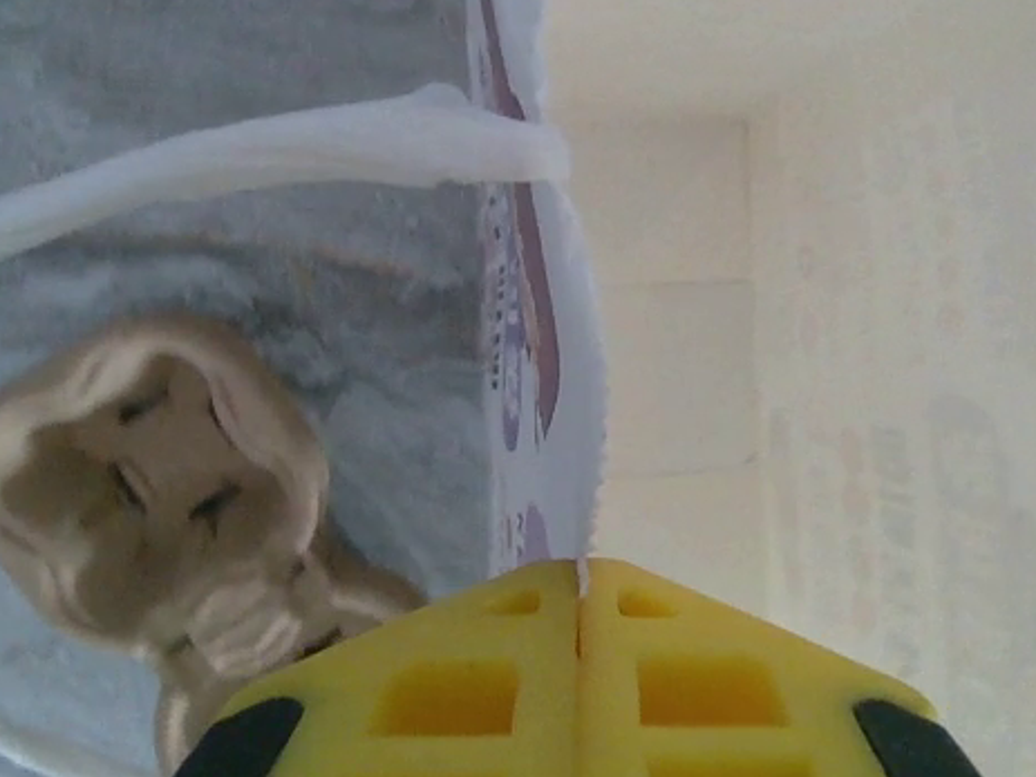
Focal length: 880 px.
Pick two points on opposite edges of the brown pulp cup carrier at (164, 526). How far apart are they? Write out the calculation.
True size: about 10.9 cm
Opposite edges: (38, 611), (310, 430)
Apparent size = sqrt((310 - 38)^2 + (611 - 430)^2) = 327 px
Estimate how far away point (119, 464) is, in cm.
33.0
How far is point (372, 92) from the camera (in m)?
0.352
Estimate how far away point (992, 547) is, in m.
0.234
